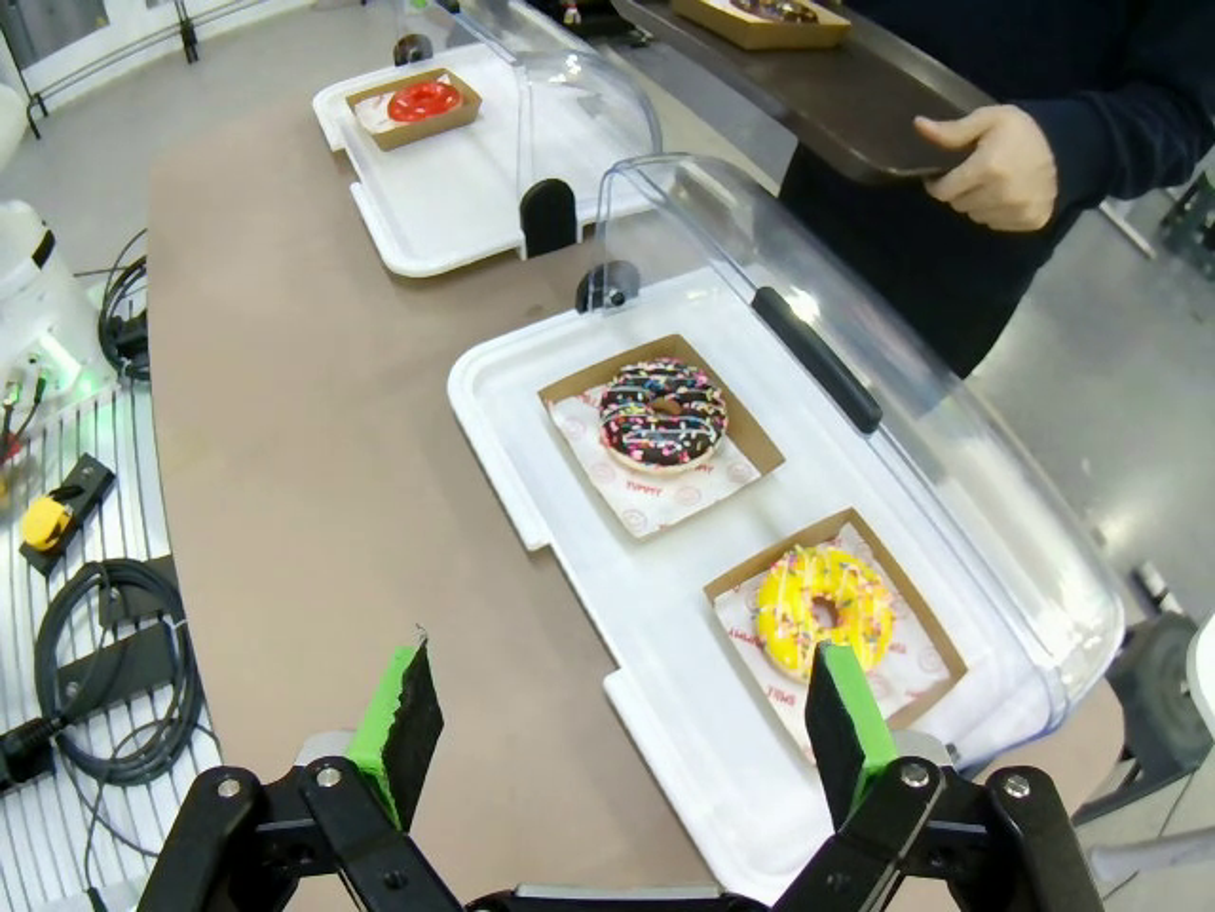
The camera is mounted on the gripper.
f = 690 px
Q1. I'm wondering how far the white tray at 745,793 is from the cardboard tray at 403,133.
A1. The distance of the cardboard tray at 403,133 from the white tray at 745,793 is about 74.6 cm.

Q2. I'm wondering how far the yellow donut at 824,578 is from the sprinkled chocolate donut at 659,409.
A2. The distance of the sprinkled chocolate donut at 659,409 from the yellow donut at 824,578 is about 16.7 cm.

Q3. How far should the jaws open to grab the sprinkled chocolate donut at 659,409?
A3. The sprinkled chocolate donut at 659,409 is roughly 9.1 cm across.

Q4. Tell which is farther away: the white tray at 745,793 or the sprinkled chocolate donut at 659,409.
A4. Looking at the white tray at 745,793 and the sprinkled chocolate donut at 659,409, the one further back is the sprinkled chocolate donut.

Q5. Camera distance of the yellow donut at 824,578?
A5. The camera is separated from the yellow donut at 824,578 by 42.8 cm.

Q6. How much distance separates the camera from the cardboard tray at 403,133?
A6. The camera sees the cardboard tray at 403,133 at a depth of 70.9 cm.

